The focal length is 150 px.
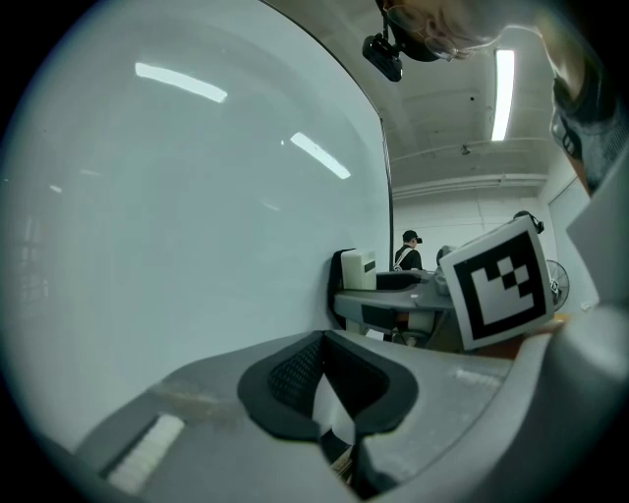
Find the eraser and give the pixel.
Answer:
(359, 268)

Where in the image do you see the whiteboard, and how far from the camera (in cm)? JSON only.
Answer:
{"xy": [178, 215], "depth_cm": 7.7}

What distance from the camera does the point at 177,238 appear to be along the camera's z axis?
78mm
